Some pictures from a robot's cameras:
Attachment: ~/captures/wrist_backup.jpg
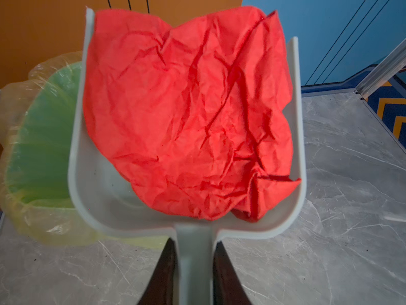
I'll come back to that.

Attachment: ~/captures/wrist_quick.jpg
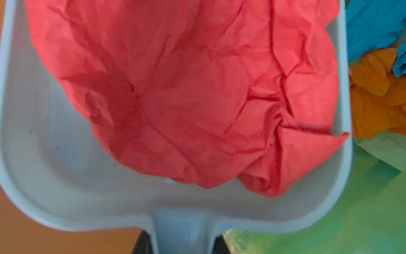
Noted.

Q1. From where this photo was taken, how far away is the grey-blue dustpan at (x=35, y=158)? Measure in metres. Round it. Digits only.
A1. 0.09

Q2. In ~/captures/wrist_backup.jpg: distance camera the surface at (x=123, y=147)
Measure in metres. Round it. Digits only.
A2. 0.08

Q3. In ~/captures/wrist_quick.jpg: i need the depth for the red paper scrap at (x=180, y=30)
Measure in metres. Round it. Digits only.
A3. 0.09

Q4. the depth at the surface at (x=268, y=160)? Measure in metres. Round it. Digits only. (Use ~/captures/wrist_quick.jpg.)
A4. 0.09

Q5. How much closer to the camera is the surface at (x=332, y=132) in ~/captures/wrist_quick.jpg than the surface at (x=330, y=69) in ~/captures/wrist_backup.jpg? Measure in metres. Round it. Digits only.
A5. 0.51

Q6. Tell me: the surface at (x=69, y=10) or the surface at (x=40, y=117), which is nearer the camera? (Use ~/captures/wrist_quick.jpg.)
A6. surface at (x=69, y=10)

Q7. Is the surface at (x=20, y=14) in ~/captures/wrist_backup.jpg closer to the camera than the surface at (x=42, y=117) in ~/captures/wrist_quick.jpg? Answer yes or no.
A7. no

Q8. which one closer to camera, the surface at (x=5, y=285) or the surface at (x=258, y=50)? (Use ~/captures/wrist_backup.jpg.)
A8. surface at (x=258, y=50)

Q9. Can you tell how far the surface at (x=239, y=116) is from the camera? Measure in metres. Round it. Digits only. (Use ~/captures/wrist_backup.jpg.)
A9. 0.09

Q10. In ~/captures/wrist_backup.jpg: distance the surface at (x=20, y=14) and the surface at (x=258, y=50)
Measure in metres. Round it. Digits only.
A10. 0.47

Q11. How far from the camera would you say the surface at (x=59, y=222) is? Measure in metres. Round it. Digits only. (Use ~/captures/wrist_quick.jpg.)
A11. 0.08

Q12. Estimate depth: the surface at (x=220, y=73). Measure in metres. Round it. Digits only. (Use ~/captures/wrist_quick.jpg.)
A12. 0.09

